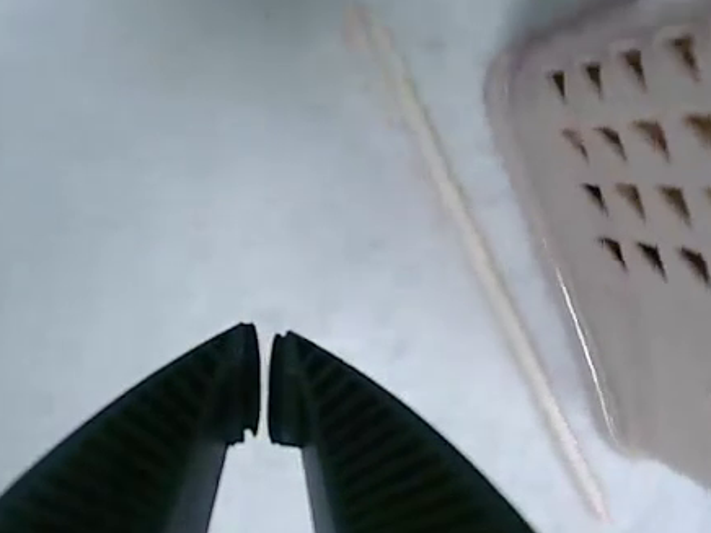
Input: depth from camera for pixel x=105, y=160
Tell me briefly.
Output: The distance from the camera to pixel x=105, y=160 is 19.5 centimetres.
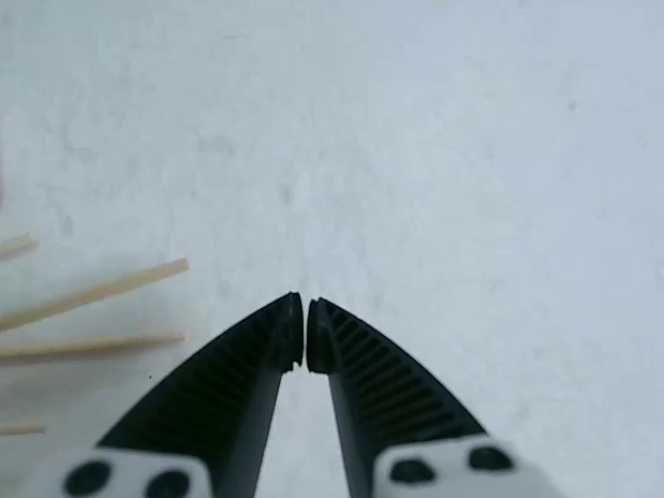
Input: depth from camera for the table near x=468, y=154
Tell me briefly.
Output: The distance from the camera to the table near x=468, y=154 is 27.6 centimetres.
